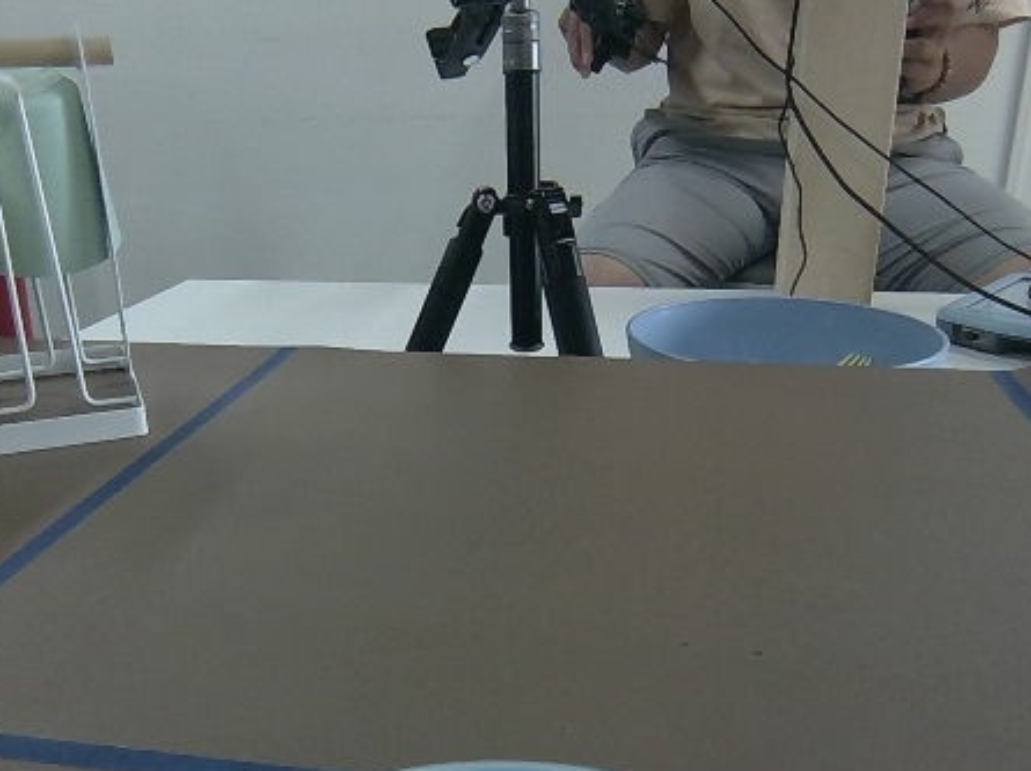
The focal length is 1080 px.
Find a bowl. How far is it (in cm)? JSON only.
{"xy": [717, 329], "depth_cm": 76.4}
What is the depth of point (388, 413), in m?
0.539
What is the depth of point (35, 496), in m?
0.449
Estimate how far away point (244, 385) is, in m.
0.586
